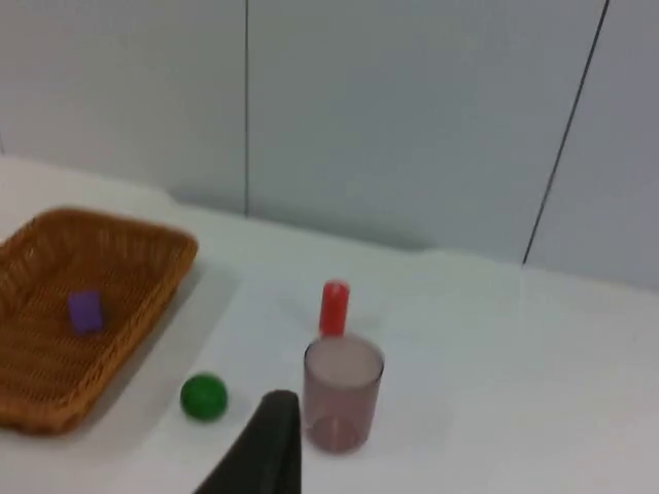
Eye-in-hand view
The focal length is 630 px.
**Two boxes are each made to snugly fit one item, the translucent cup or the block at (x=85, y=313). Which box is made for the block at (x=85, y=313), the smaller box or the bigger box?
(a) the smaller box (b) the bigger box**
a

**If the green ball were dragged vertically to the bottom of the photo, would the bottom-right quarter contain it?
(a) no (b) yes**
a

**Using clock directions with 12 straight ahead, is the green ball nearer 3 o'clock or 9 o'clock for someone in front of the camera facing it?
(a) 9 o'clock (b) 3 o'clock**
b

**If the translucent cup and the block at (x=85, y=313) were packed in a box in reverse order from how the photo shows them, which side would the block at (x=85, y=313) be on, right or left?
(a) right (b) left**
a

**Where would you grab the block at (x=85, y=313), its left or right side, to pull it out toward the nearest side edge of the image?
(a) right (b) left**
b

